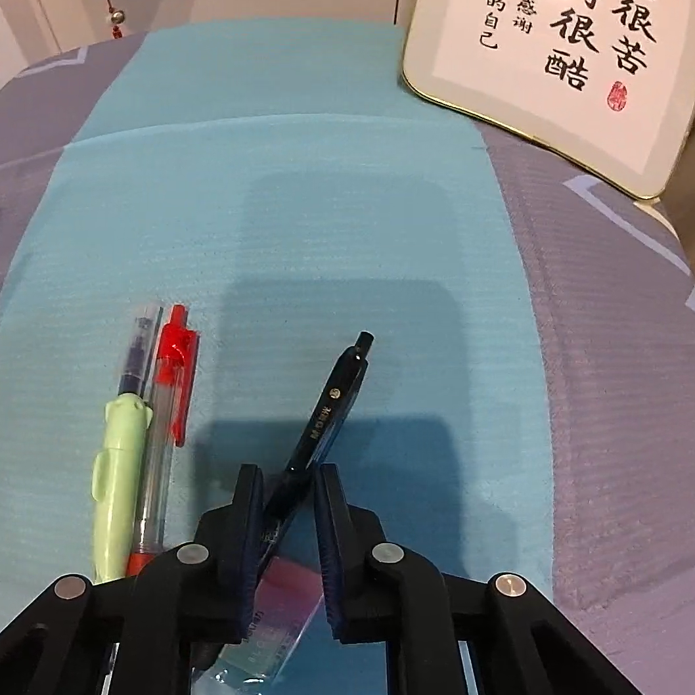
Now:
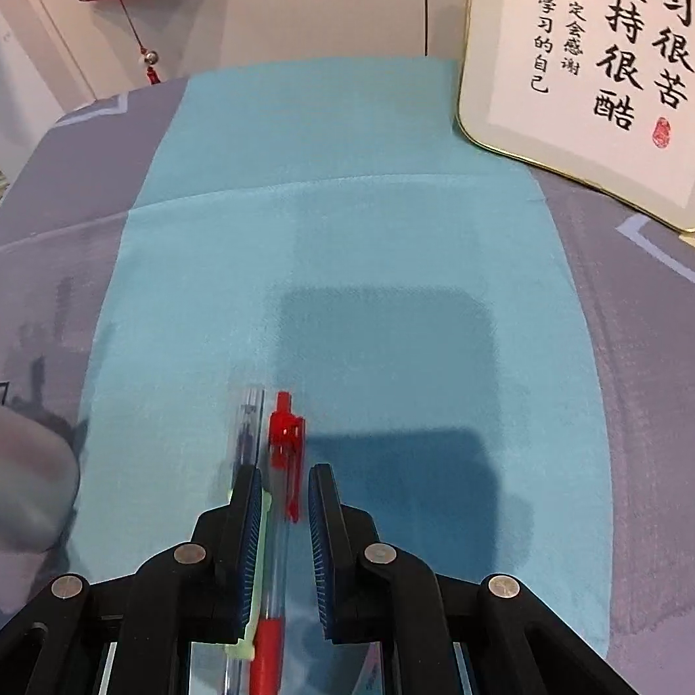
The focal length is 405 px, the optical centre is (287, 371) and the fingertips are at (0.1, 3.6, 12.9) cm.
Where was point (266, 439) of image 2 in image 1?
[155, 354]
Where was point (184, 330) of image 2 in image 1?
[96, 252]
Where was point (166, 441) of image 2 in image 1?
[64, 364]
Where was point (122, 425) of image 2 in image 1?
[24, 348]
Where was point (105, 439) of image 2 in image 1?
[6, 361]
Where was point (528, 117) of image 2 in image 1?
[474, 71]
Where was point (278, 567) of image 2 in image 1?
[155, 487]
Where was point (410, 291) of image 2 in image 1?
[332, 219]
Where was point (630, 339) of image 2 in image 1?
[574, 287]
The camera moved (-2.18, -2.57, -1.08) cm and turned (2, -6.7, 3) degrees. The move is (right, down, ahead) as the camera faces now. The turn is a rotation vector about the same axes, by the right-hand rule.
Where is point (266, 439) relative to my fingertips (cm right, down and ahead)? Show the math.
Match in image 1: (155, 354)
Lens distortion: small
With the camera's turn undone = (155, 354) rotated by (-2, 6.7, -3) degrees = (205, 374)
Shift in y = 374 - 439 = -65 px
Pixels from centre = 374 - 371 = 3 px
Depth = (focal length * move down - pixels from centre * move ahead) / shift = (405 * (-2.57) - 3 * (-1.08)) / (-65) = (-1040.85 - (-3.24)) / (-65) = -1037.61 / (-65) = 16.0 cm
Right of the camera = (x - centre x) * depth / focal length = (266 - 287) * 16.0 / 405 = -0.8 cm
Down from the camera = (y - centre y) * depth / focal length = (439 - 371) * 16.0 / 405 = 2.7 cm
From the fingertips = (right, down, depth) - fingertips = (-0.8, 2.7, 16.0) - (0.1, 3.6, 12.9) = (-0.9, -0.9, 3.1) cm
Would the fingertips close on that exact spot? no
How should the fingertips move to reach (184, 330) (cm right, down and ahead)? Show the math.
Match in image 1: (96, 252)
Lens distortion: too large to triangulate
Depth ≈ 19.0 cm
Right of the camera ≈ -5.0 cm
Down from the camera ≈ -2.0 cm
From the fingertips = (right, down, depth) - fingertips = (-5.0, -2.0, 19.0) - (0.1, 3.6, 12.9) = (-5.1, -5.6, 6.1) cm
Would the fingertips close on that exact spot? no
